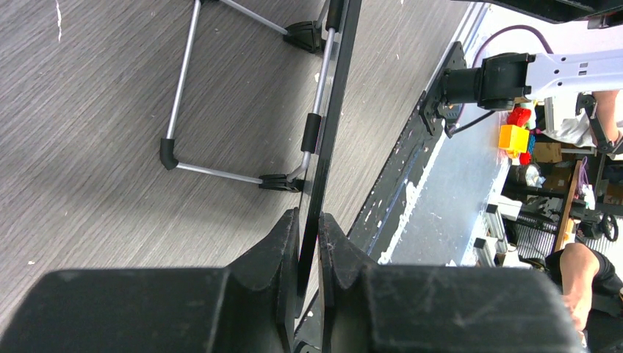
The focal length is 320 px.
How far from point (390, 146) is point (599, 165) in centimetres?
400.3

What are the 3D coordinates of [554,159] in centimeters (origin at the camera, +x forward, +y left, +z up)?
(407.0, -315.6, 25.2)

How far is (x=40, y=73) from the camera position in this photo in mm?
201

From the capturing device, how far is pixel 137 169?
24.8 cm

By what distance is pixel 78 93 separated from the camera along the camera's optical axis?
21.6cm

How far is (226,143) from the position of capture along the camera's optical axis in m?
0.30

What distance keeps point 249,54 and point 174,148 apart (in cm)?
11.7

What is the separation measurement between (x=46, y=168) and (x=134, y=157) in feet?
0.18

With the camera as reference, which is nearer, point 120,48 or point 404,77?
point 120,48

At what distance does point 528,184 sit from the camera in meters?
3.00

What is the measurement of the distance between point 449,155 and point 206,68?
559 millimetres

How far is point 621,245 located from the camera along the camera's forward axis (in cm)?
259.2

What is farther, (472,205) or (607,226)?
(607,226)

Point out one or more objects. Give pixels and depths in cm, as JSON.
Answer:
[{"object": "board", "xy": [329, 121], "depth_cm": 15.1}]

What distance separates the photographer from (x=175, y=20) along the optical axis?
0.833ft

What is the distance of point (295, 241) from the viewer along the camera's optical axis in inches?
5.14

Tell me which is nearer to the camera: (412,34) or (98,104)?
(98,104)

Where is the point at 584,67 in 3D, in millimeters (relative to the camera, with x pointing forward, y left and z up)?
(434, -379, 154)
